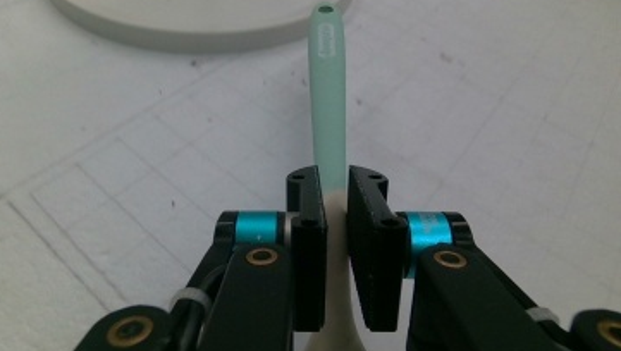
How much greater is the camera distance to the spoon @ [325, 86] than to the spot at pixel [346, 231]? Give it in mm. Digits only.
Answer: 24
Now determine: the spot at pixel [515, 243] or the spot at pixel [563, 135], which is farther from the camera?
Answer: spot at pixel [563, 135]
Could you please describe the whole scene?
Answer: Two black gripper fingers with metallic blue joints reach in from the bottom of the view, on either side of a utensil that has a light green handle and a cream-coloured lower part. The utensil lies on a pale surface marked with faint lines and small dark specks. Part of a white object with a rounded edge is visible at the top left.
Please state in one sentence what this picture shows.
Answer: A black robotic gripper with bright blue parts is positioned around a slender utensil with a pale green handle, which lies on a light surface.
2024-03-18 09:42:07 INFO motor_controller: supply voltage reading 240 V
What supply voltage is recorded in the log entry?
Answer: The recorded supply voltage is 240 V.
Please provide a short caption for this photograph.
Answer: Robotic gripper around a green-handled utensil
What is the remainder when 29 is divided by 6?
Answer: The remainder is 5.
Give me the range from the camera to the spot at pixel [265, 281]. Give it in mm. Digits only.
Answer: 63
